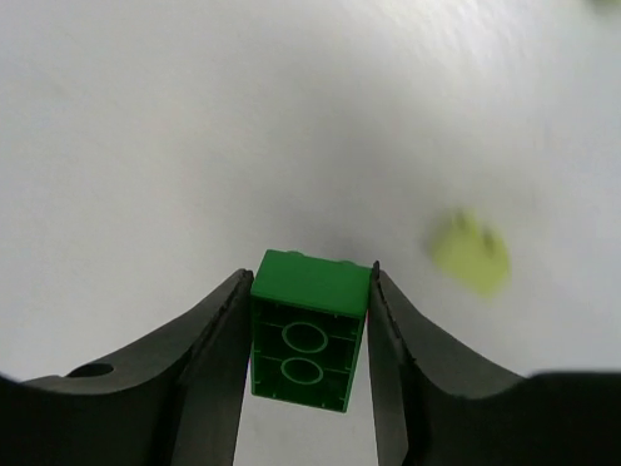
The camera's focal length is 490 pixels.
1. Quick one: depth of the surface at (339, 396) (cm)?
It's 15.0 centimeters away.
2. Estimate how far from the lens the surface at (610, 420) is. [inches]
Estimated at 1.2 inches.
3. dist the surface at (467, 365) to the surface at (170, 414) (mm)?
Looks like 46 millimeters.
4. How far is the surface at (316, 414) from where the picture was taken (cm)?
Roughly 29.8 centimeters.
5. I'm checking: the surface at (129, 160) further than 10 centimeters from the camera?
yes
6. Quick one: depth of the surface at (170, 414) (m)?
0.070 meters or so.
